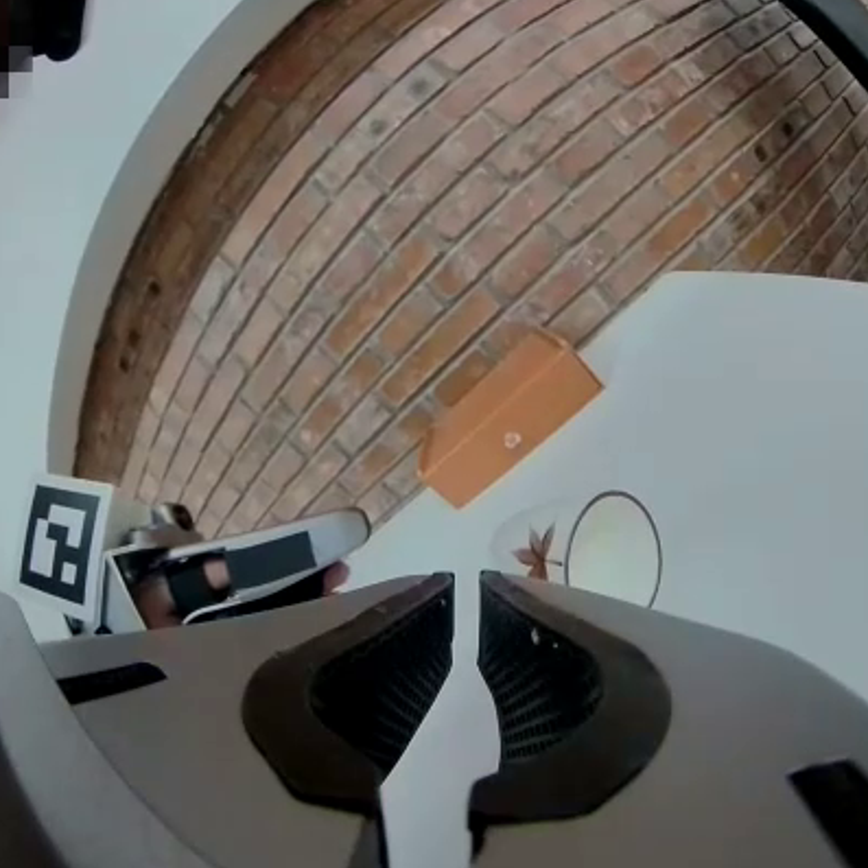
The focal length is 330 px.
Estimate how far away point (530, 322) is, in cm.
47.9
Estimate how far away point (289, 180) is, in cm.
40.5
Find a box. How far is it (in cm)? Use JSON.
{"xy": [543, 383], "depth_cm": 36.4}
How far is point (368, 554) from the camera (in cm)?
58.5
